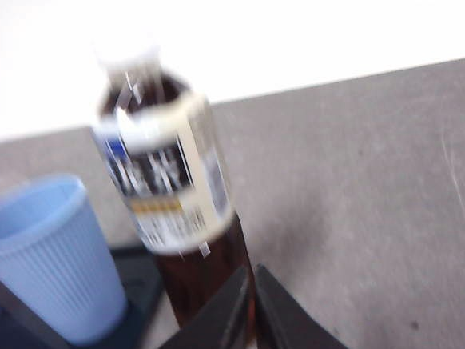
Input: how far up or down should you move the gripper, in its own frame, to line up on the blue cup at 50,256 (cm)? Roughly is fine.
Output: down: 5 cm
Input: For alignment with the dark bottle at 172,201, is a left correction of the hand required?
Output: yes
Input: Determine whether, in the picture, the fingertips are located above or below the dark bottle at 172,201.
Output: below
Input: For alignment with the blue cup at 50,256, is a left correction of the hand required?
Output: yes
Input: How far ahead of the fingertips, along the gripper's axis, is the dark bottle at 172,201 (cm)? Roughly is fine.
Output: 7 cm
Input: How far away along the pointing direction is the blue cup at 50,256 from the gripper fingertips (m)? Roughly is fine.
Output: 0.10 m
